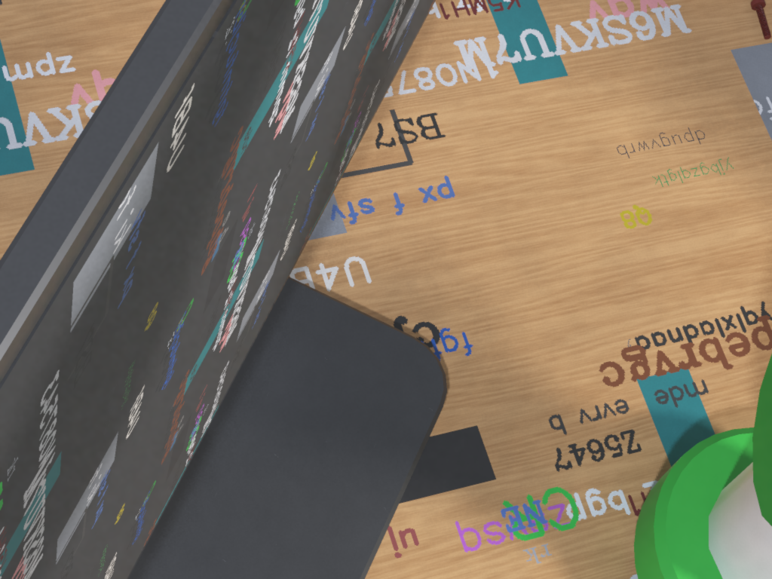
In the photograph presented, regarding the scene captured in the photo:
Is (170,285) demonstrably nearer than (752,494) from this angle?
Yes

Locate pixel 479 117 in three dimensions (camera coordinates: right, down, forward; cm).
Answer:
(4.6, -8.5, 84.4)

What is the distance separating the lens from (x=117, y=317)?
0.33 m

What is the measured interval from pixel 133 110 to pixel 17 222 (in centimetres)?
51.6

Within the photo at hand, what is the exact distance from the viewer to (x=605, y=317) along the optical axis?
2.650 feet

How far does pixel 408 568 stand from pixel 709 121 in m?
0.29

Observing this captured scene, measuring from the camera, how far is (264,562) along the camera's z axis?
2.341ft

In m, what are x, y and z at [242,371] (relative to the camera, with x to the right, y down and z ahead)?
(-0.063, 0.036, 0.750)

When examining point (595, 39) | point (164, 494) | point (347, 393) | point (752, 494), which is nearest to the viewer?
point (164, 494)

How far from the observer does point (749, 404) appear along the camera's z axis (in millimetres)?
802

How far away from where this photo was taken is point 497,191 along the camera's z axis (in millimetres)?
827

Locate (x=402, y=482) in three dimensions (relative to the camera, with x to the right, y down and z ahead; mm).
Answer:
(7, 84, 741)

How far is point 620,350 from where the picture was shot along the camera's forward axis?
31.57 inches

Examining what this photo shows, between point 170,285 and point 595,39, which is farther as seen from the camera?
point 595,39

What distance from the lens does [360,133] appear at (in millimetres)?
689

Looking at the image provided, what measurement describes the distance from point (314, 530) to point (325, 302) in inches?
4.23

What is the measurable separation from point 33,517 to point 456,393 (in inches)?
17.55

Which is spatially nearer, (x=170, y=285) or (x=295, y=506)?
(x=170, y=285)

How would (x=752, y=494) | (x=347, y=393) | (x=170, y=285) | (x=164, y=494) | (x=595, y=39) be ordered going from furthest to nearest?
(x=595, y=39) → (x=347, y=393) → (x=752, y=494) → (x=164, y=494) → (x=170, y=285)

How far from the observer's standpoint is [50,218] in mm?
260

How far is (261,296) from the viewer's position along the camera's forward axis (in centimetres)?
59.8

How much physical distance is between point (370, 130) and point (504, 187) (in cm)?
7.1

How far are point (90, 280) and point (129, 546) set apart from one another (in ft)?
0.95
